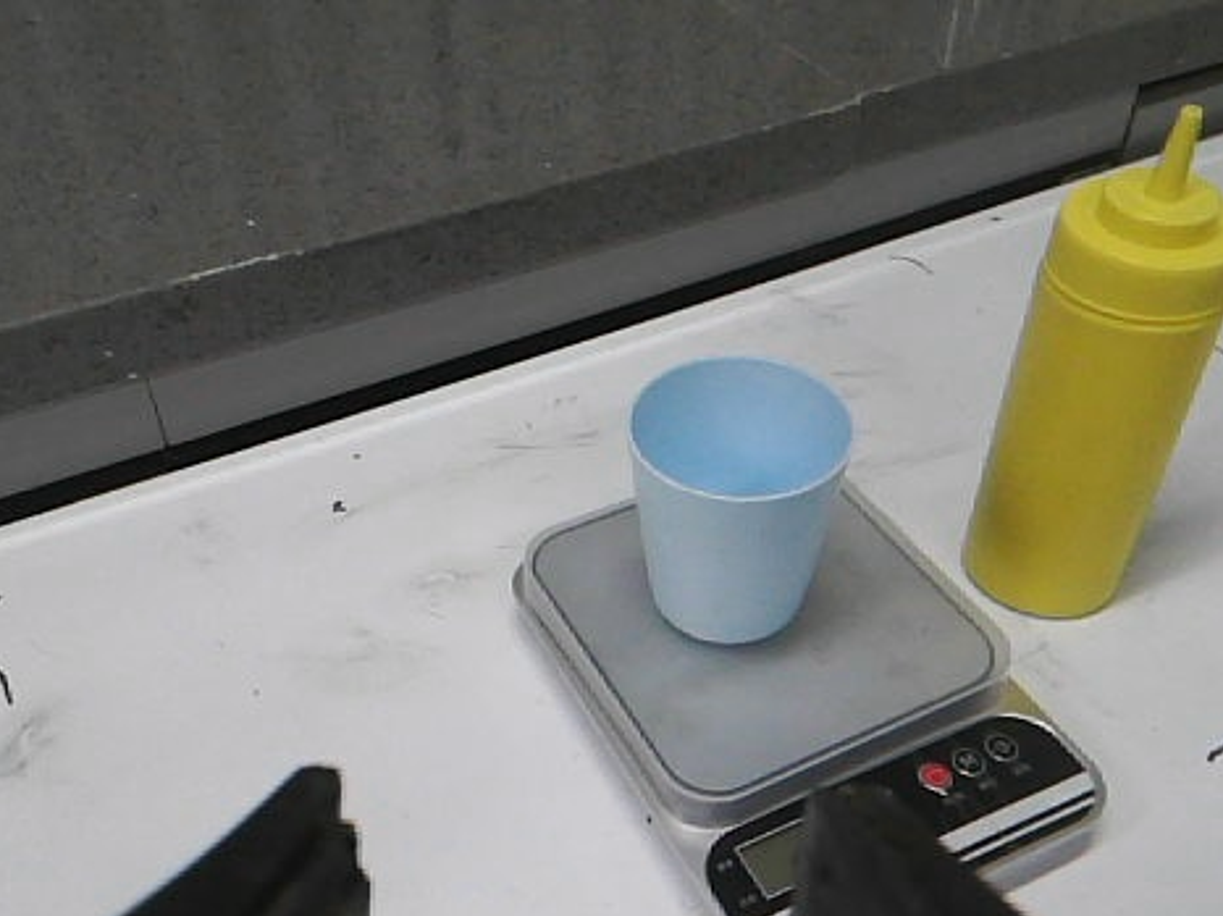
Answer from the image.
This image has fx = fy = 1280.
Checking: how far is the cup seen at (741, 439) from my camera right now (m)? 0.461
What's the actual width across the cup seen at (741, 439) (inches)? 2.5
